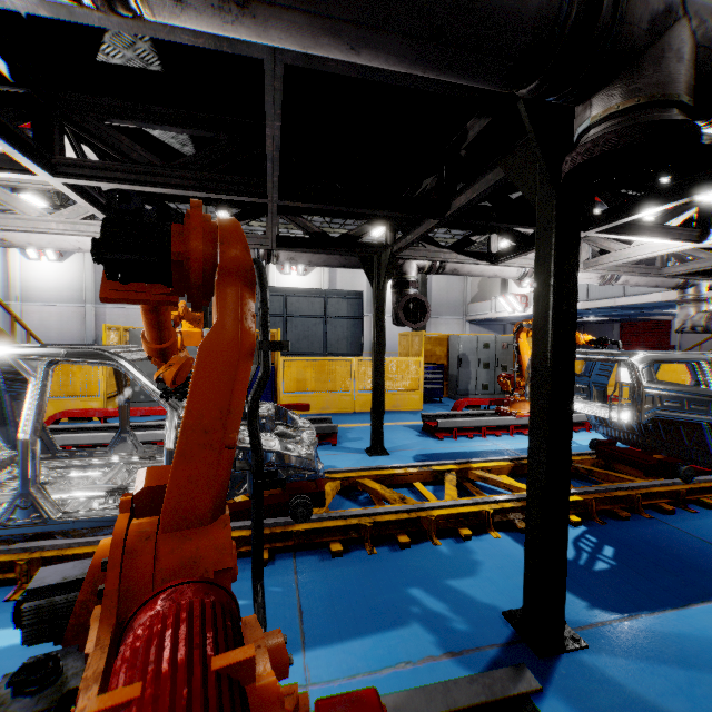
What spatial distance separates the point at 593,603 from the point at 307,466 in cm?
243

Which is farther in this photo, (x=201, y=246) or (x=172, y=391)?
(x=172, y=391)

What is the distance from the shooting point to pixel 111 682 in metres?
0.80

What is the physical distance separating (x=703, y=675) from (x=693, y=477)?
334 centimetres

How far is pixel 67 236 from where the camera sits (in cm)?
514

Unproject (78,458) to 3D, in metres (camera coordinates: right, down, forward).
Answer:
(-3.27, 1.21, 4.19)

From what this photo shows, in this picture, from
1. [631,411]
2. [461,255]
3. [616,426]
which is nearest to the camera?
[631,411]

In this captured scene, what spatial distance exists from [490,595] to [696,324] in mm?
8693

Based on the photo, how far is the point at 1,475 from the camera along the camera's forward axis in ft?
12.3

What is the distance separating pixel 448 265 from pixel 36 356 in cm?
590

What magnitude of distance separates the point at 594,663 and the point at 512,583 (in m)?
0.74

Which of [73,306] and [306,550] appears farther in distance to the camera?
[73,306]

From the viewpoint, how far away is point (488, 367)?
12.0 meters

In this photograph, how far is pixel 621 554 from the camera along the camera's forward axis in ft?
10.8

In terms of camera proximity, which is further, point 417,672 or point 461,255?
point 461,255

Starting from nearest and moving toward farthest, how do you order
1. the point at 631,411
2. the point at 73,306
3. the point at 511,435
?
the point at 631,411 → the point at 511,435 → the point at 73,306

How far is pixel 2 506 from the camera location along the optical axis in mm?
3199

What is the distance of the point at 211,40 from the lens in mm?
1736

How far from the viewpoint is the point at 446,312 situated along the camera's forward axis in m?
30.1

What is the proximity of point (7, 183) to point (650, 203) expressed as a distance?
8.00 metres

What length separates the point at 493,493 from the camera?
15.1ft

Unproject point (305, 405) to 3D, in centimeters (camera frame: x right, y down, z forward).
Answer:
(-104, 102, 731)

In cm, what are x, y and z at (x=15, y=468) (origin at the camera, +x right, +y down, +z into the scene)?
(-377, 125, 394)
